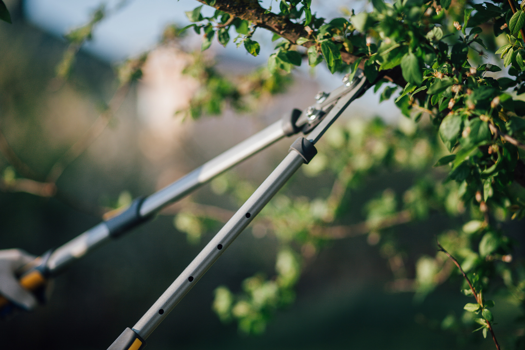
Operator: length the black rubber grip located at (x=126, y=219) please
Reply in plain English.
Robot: I'd put the black rubber grip located at (x=126, y=219) at 5.9 cm.
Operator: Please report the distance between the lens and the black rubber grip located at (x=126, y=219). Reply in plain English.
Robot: Looks like 40.8 cm.
